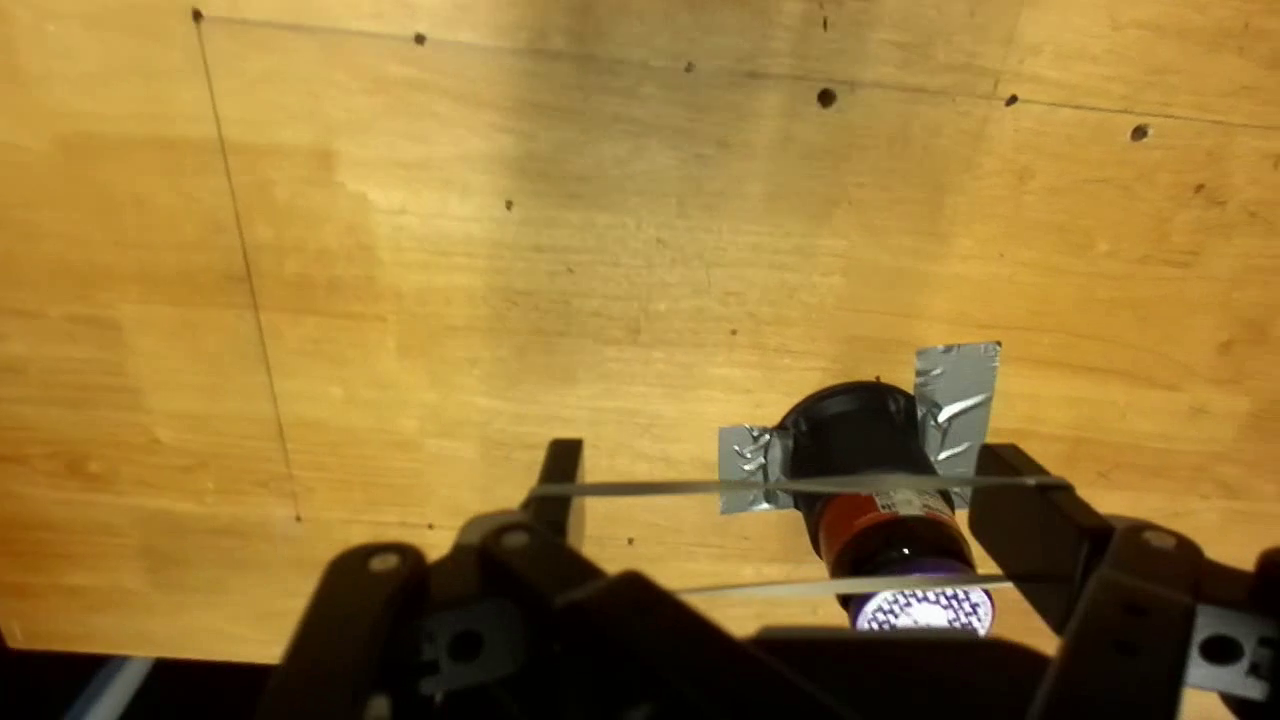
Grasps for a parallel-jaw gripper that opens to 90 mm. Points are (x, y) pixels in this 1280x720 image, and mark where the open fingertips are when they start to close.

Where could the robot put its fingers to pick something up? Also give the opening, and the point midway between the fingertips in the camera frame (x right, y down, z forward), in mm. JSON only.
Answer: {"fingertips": [[644, 452], [677, 516]], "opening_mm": 56, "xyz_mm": [9, 77, 470]}

